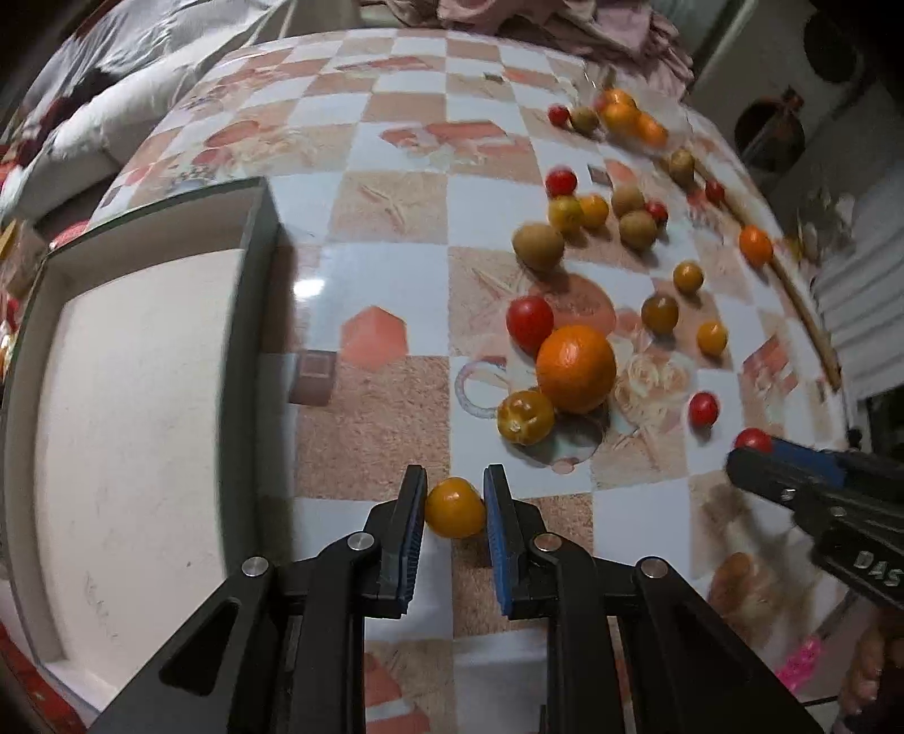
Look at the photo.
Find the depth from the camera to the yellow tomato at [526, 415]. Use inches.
5.3 in
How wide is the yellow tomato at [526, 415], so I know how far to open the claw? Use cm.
2.4 cm
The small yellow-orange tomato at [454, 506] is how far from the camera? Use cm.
11.4 cm
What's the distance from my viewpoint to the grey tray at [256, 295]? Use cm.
13.8 cm
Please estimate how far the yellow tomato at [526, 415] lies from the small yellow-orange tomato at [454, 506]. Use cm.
4.6 cm
